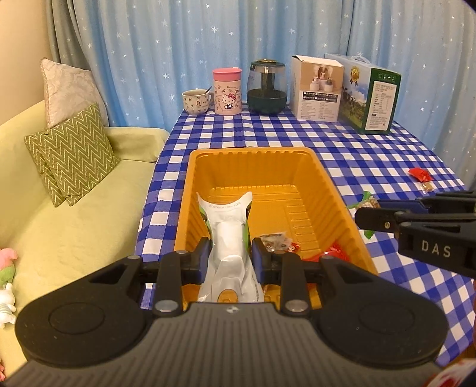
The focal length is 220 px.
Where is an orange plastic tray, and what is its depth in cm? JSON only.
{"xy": [333, 193], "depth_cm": 28.3}
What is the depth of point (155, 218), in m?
0.339
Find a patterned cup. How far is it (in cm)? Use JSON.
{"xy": [196, 101], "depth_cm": 62.5}
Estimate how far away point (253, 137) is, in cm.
52.7
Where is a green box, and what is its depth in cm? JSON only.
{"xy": [372, 95], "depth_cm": 47.4}
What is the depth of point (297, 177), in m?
0.381
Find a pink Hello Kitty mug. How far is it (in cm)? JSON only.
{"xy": [228, 91], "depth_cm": 60.6}
